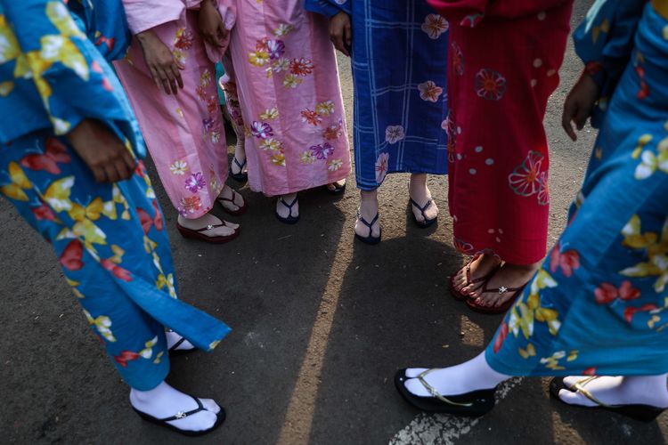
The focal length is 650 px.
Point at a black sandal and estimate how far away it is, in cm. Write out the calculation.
Location: (448, 402)
Endpoints: (395, 385), (493, 407)
Span in the image = sqrt((493 - 395)**2 + (407 - 385)**2) = 100 px
Actual span ~ 23.2 cm
Depth = focal length * actual span / span in the image = 650 * 23.2 / 100 = 150.8 cm
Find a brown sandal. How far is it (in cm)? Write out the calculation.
Location: (204, 237)
Endpoints: (176, 228), (237, 236)
Span in the image = sqrt((237 - 176)**2 + (236 - 228)**2) = 62 px
Actual span ~ 19.2 cm
Depth = focal length * actual span / span in the image = 650 * 19.2 / 62 = 201.3 cm
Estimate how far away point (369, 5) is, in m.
1.65
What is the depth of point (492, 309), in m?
1.73
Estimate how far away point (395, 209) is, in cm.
212.5
